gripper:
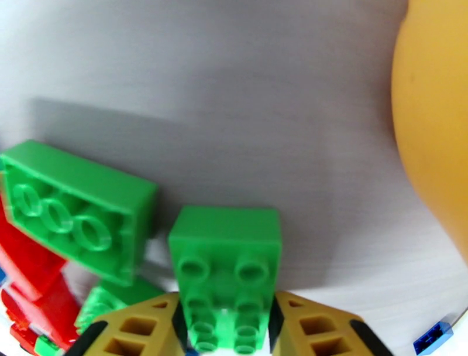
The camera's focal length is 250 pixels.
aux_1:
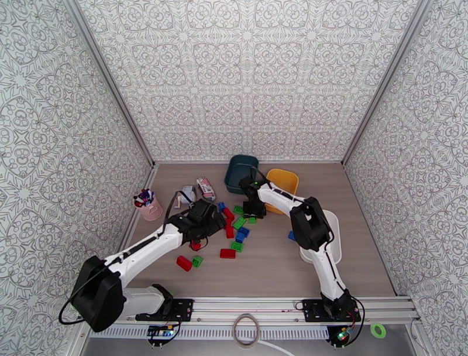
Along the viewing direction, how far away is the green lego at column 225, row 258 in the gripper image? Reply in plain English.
It's about 2.6 inches away.
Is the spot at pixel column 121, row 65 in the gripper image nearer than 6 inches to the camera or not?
yes
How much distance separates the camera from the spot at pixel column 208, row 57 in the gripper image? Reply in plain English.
2.5 inches.
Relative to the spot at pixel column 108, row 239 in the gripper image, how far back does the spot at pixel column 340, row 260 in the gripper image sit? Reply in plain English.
The spot at pixel column 340, row 260 in the gripper image sits 0.9 inches further back.
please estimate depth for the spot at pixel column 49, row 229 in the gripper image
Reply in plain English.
I'd say 2.7 inches.
